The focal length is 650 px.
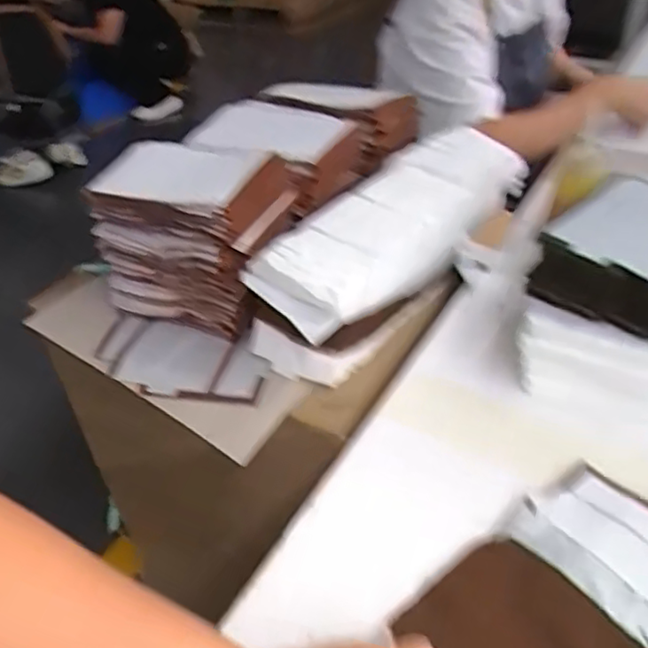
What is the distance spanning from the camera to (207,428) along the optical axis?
0.651m

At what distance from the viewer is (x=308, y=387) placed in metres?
0.687

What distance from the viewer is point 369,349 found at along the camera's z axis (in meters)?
0.681

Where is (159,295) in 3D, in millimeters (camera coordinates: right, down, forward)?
(-194, -33, 766)

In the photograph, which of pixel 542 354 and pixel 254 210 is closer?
pixel 542 354

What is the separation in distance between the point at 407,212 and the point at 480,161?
6.21 inches

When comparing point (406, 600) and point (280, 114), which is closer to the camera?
point (406, 600)

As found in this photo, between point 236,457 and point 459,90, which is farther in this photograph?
point 459,90

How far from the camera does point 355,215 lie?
0.694 meters

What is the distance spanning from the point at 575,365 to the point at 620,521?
0.153 metres

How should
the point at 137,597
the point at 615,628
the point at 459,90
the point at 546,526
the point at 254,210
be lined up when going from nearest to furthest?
the point at 137,597 < the point at 615,628 < the point at 546,526 < the point at 254,210 < the point at 459,90

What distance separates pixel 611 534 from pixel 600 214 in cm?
29.7

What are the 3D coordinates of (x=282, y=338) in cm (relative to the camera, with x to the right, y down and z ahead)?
(-4.4, 1.5, 68.4)

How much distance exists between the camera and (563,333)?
0.585 m

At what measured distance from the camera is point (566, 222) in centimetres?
60.4

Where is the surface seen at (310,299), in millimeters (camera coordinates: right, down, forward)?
(-13, -24, 616)

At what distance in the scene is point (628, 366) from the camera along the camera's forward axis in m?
0.560

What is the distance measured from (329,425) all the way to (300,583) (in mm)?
191

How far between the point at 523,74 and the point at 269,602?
955mm

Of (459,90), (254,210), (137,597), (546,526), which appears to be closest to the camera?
(137,597)

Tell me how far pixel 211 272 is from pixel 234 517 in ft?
1.300

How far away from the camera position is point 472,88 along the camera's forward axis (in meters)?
1.020

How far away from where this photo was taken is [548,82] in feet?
3.666
